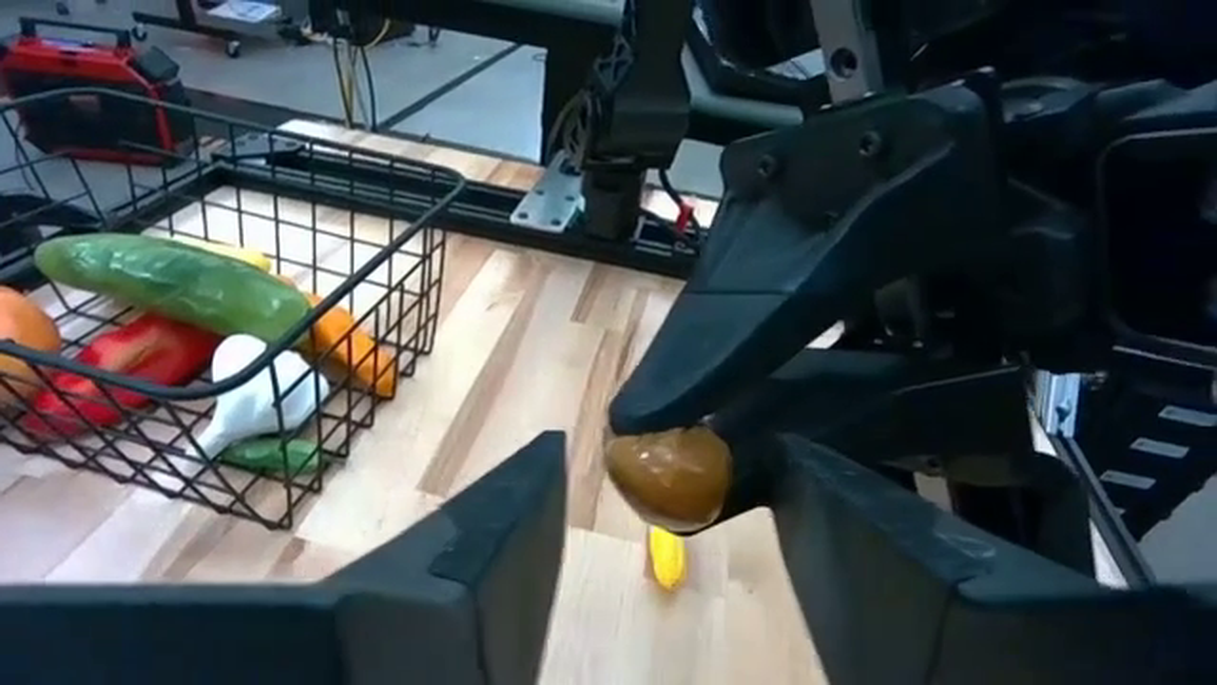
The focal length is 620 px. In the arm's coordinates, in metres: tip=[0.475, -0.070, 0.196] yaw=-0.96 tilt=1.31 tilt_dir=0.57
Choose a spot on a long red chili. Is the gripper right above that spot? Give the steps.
Long red chili: at (154, 351)
Where the gripper would land: (670, 455)
Offset right in the image ~ -0.252 m
Offset up in the image ~ 0.206 m
Image right, in the arm's axes = (cos(yaw), sin(yaw)) = (cos(-0.96), sin(-0.96)) = (0.574, -0.819)
Image up, in the arm's axes = (-sin(yaw), cos(yaw)) = (0.819, 0.574)
Move = offset right * image right + offset up * image up = -0.252 * (0.574, -0.819) + 0.206 * (0.819, 0.574) = (0.024, 0.325) m
New position = tip + move = (0.475, -0.070) + (0.024, 0.325) = (0.499, 0.255) m
Distance to move = sqrt(0.024**2 + 0.325**2) = 0.326 m
Lined up (within 0.02 m)? 0.326 >= 0.02, so no
